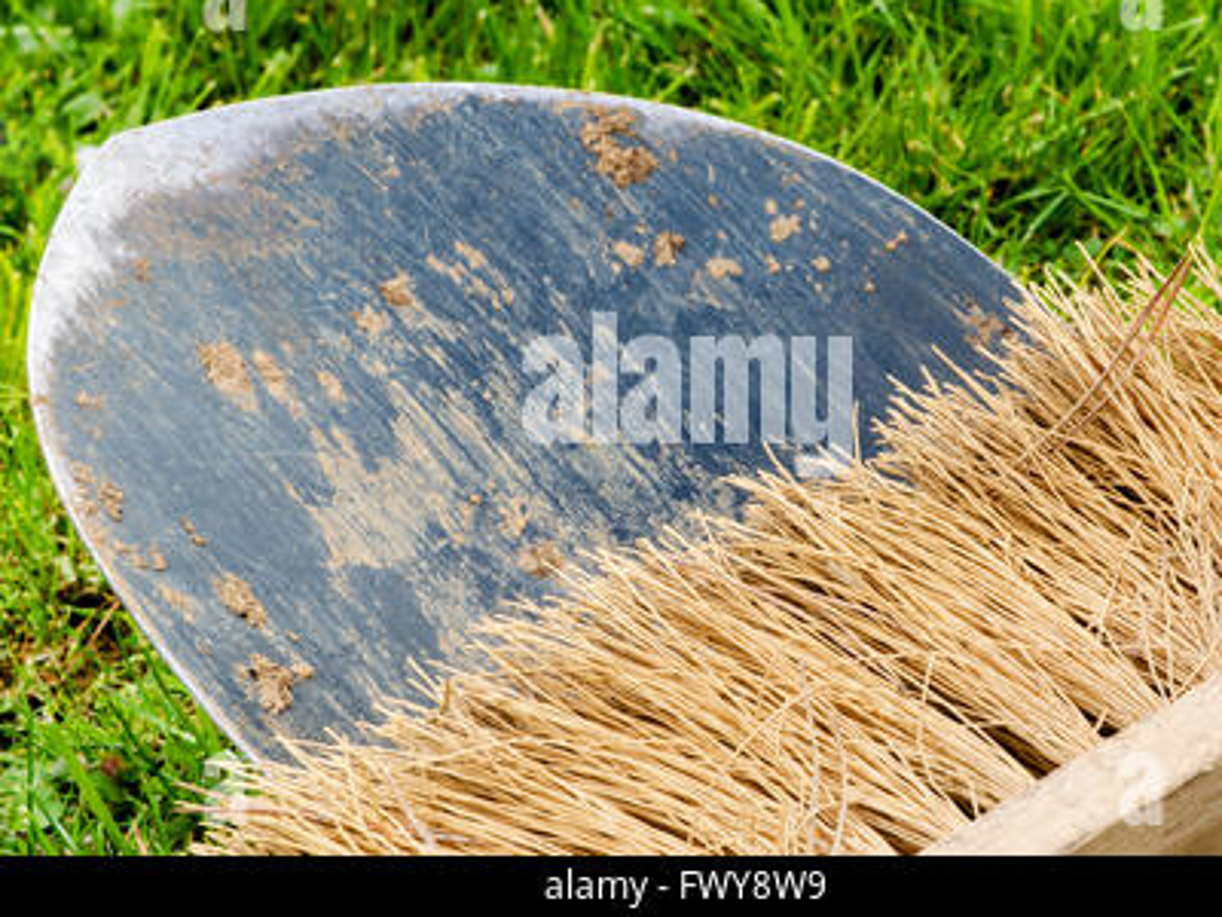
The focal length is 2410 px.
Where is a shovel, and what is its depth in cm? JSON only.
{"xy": [450, 362], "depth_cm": 58.6}
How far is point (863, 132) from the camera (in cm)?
78.5
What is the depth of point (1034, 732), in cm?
51.7
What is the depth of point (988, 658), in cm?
53.0
